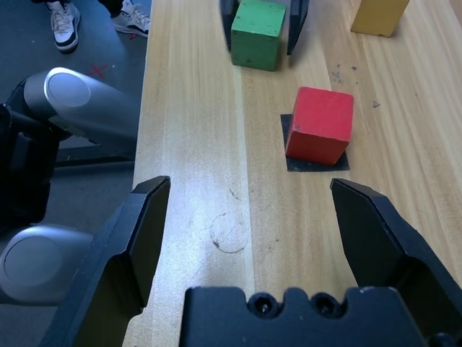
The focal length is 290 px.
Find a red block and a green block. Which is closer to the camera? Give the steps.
Red block: at (320, 131), depth ≈ 20.1 cm
Green block: at (258, 21), depth ≈ 24.6 cm
Compare the depths: 20.1 < 24.6
Closer: red block
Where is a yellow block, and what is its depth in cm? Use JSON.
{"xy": [377, 16], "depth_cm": 27.0}
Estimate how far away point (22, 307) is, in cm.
91.2
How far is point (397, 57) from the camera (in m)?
0.272
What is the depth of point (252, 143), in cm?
24.2
